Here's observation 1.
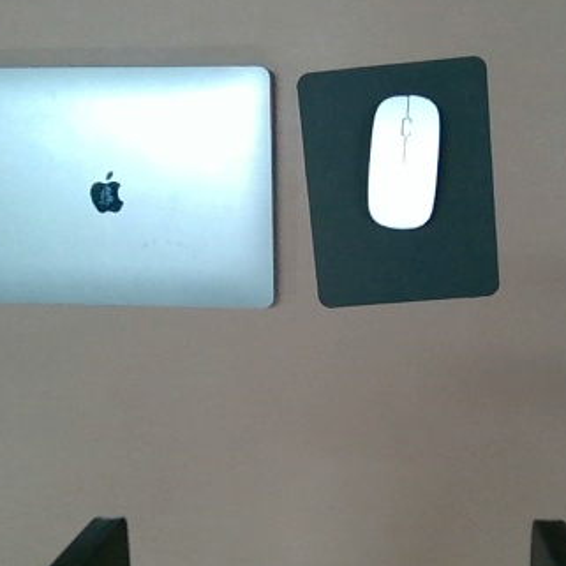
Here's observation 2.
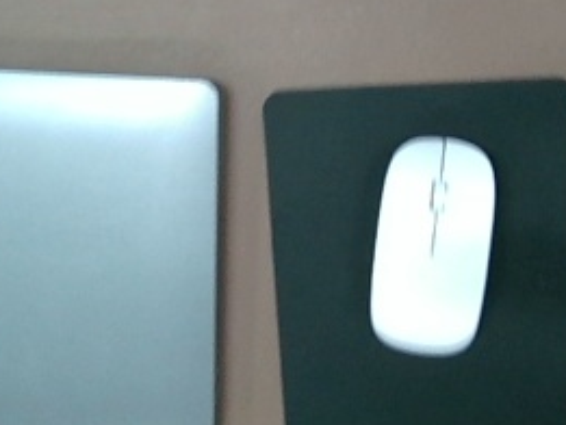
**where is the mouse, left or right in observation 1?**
Right.

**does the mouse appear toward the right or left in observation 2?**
Right.

